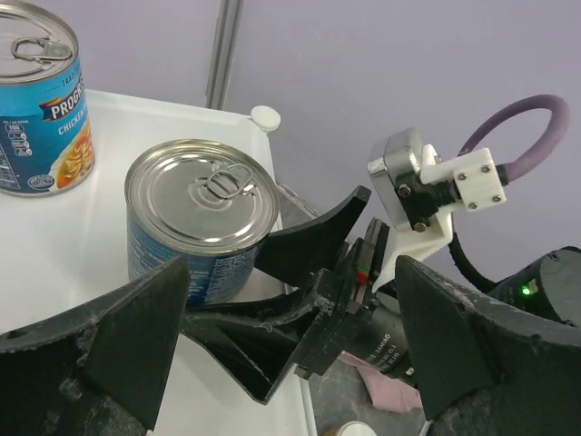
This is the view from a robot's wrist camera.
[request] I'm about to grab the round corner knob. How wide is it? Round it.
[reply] 4cm
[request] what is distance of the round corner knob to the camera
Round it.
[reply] 41cm
